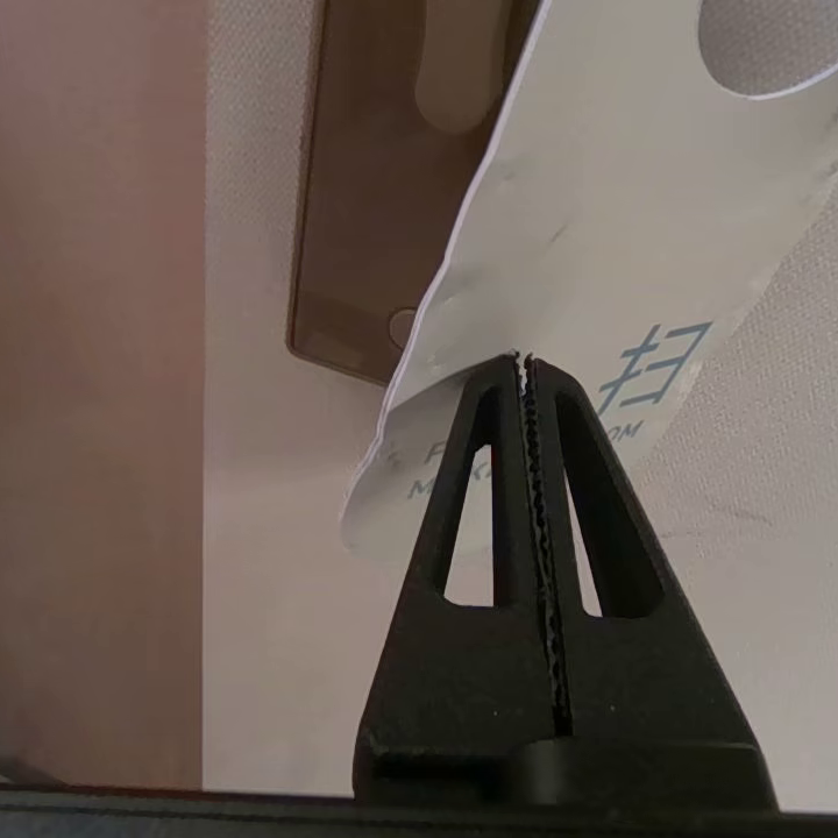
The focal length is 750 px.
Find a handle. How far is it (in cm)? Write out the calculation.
Location: (456, 70)
Edge pixels: (420, 60), (499, 69)
Apparent size = sqrt((499 - 420)^2 + (69 - 60)^2) = 80 px
Real size: about 1.8 cm
Depth = focal length * real size / apparent size = 750 * 1.8 / 80 = 16.9 cm
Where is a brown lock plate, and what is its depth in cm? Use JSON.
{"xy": [363, 234], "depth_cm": 19.4}
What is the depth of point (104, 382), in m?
0.448
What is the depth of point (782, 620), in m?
0.259
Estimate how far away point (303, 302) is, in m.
0.212
